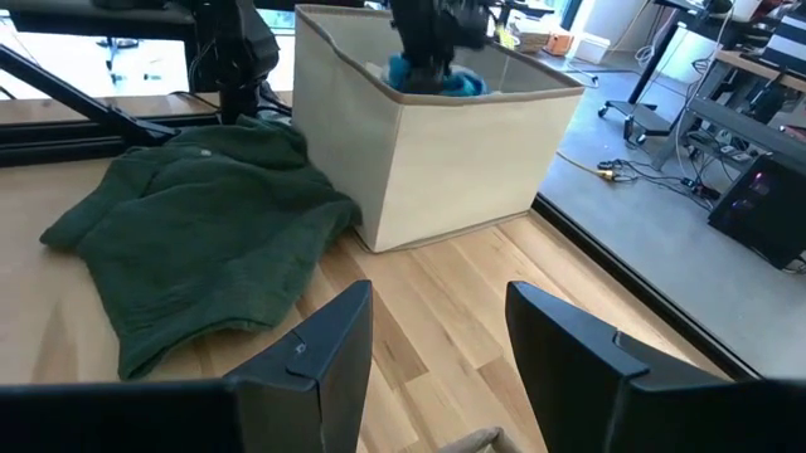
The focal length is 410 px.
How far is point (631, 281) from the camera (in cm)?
55.3
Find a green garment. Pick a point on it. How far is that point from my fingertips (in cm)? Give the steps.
Where the fingertips would meet: pixel (447, 297), depth ≈ 10.9 cm
Green garment: pixel (208, 222), depth ≈ 45.6 cm
Ahead = object depth - fingertip depth = 45.6 - 10.9 = 34.7 cm
Right of the fingertips ≈ -23.5 cm
Down from the fingertips ≈ -2.5 cm
Total distance = sqrt(ahead^2 + right^2 + down^2) = sqrt(34.7^2 + (-23.5)^2 + (-2.5)^2) = 42.0 cm
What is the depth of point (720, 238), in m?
2.488
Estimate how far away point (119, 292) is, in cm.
39.2
